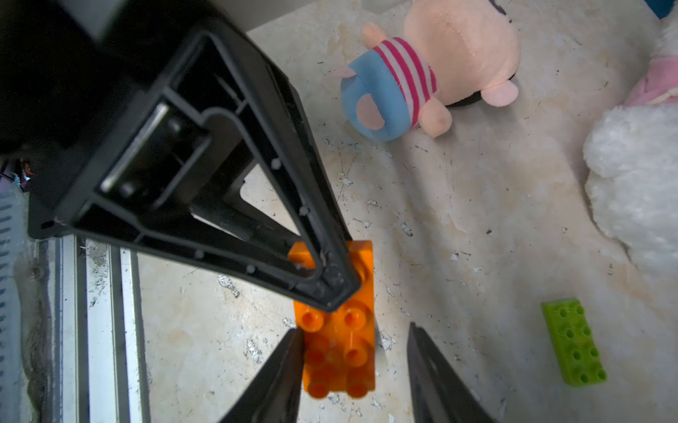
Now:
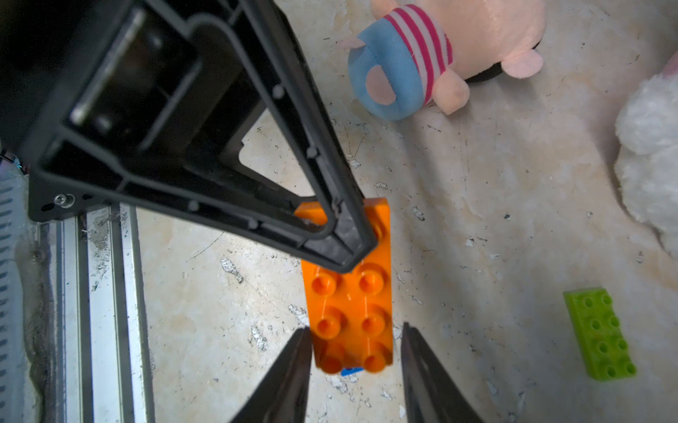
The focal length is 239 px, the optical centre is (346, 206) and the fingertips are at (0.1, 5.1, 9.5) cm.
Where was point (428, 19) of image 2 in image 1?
[414, 53]
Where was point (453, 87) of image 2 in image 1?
[437, 114]
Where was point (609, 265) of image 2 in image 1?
[582, 278]
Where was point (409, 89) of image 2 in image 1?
[397, 116]
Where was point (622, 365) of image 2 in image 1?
[594, 371]
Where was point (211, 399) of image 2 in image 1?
[207, 412]
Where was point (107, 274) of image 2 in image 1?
[105, 290]
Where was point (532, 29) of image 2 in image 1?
[507, 62]
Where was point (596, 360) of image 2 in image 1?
[570, 367]
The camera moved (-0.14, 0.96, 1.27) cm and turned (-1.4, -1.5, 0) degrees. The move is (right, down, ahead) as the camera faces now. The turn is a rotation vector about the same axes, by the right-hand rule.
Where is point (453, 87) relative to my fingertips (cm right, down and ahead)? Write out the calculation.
In image 1: (437, 114)
Lens distortion: small
Corrected for the turn = (437, 114) rotated by (1.4, 1.5, 0) degrees = (445, 106)
Shift in y = 106 - 87 = 19 px
Pixels from centre = 106 - 206 = -100 px
Depth = (focal length * move down - pixels from centre * move ahead) / shift = (239 * 0.96 - (-100) * 1.27) / 19 = (229.44 - (-127)) / 19 = 356.44 / 19 = 18.8 cm
Right of the camera ~ 8.3 cm
Down from the camera ~ -8.8 cm
Offset = (right, down, depth) - fingertips = (8.3, -8.8, 18.8) - (0.1, 5.1, 9.5) = (8.2, -13.9, 9.3) cm
Between the fingers? no
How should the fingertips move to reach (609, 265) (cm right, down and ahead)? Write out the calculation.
In image 1: (582, 278)
Lens distortion: small
Corrected for the turn = (582, 278) rotated by (1.4, 1.5, 0) degrees = (593, 274)
Shift in x = 593 - 609 = -16 px
Pixels from centre = 593 - 346 = 247 px
Depth = (focal length * move right - pixels from centre * move ahead) / shift = (239 * (-0.14) - 247 * 1.27) / (-16) = (-33.46 - 313.69) / (-16) = -347.15 / (-16) = 21.7 cm
Right of the camera ~ 24.0 cm
Down from the camera ~ 5.1 cm
Offset = (right, down, depth) - fingertips = (24.0, 5.1, 21.7) - (0.1, 5.1, 9.5) = (23.9, 0.0, 12.2) cm
Between the fingers? no
